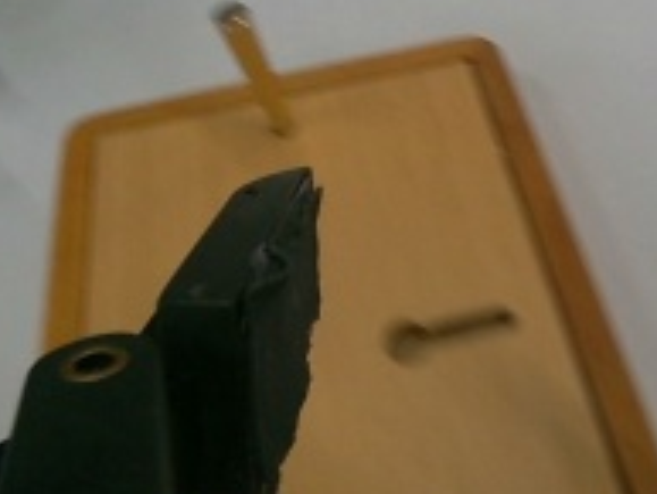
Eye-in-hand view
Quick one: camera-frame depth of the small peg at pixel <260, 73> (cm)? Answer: Somewhere near 20.0 centimetres.
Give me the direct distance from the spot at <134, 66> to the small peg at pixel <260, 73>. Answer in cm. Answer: ~6.5 centimetres
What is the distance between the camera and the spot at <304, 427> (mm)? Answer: It's roughly 173 millimetres from the lens.
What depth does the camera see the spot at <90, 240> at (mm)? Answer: Estimated at 209 millimetres.
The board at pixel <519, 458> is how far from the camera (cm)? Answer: I'd say 16.0 centimetres.
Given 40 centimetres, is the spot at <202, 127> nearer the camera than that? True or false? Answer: True.
